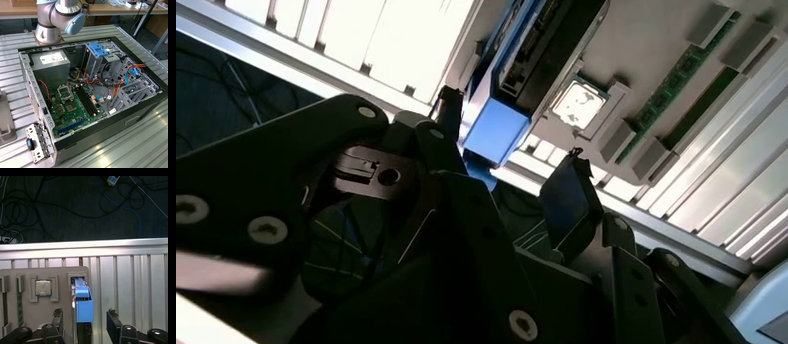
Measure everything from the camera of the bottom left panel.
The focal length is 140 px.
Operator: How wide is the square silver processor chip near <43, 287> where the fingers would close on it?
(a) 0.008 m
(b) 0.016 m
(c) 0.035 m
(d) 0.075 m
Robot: c
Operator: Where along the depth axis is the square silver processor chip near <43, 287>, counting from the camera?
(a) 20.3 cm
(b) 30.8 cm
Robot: b
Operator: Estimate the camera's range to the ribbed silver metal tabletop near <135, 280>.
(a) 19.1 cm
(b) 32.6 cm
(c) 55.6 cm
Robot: b
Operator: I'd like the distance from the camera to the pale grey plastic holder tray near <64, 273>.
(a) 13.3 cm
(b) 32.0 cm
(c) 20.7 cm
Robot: b
